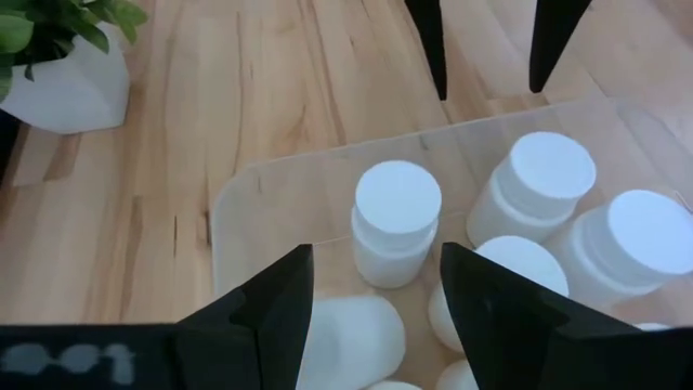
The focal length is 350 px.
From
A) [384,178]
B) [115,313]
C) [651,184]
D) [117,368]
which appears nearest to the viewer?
[117,368]

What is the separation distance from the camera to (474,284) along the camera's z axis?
0.266 ft

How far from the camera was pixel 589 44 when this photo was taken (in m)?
0.288

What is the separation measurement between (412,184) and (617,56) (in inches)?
10.06

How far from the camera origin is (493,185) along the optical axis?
0.169 metres

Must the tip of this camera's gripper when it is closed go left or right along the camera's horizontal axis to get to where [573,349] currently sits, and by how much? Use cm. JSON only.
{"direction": "right", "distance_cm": 2.3}

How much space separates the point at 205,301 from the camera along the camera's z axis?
0.203 m

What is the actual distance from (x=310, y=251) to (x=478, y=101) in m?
0.216

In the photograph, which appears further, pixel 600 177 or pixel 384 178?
pixel 600 177

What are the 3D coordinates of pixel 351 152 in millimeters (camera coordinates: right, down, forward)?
(2, -33, 247)

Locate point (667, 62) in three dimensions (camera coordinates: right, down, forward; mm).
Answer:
(252, -108, 275)

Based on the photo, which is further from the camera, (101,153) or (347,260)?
(101,153)

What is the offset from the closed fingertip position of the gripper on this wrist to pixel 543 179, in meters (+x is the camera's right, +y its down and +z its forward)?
(0.071, -0.027, 0.037)

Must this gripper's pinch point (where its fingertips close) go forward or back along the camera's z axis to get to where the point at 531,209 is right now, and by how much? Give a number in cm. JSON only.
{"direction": "forward", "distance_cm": 4.2}

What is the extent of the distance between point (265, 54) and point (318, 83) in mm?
60

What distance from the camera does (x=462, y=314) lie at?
89 mm

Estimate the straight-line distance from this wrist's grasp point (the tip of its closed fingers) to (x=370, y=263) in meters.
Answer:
0.064

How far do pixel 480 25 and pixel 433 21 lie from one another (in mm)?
155

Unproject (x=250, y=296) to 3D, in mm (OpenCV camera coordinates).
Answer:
(-20, 20, 71)

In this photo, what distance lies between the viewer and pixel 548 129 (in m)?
0.250

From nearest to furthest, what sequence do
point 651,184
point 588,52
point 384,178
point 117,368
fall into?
point 117,368 → point 384,178 → point 651,184 → point 588,52

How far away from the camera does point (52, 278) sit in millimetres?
213

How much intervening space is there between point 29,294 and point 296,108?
0.207 meters

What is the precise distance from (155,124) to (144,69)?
66 mm

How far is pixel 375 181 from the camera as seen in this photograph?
151 millimetres

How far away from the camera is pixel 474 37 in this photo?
11.72 inches
